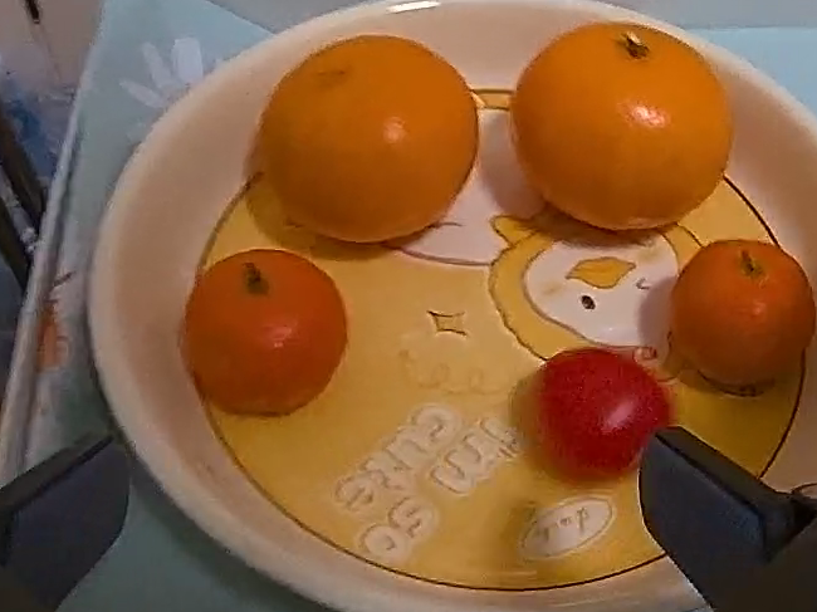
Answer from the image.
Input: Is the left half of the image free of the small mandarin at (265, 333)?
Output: no
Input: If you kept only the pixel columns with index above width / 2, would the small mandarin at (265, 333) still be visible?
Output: no
